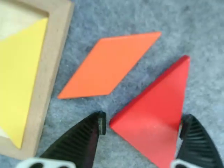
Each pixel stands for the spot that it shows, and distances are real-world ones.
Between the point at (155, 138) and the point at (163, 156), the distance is 0.02 m.
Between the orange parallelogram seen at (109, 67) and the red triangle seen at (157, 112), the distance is 0.04 m.
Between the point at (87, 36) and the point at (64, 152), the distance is 0.07 m.
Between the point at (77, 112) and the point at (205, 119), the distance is 0.09 m.
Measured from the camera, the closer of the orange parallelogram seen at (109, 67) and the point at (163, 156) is the orange parallelogram seen at (109, 67).
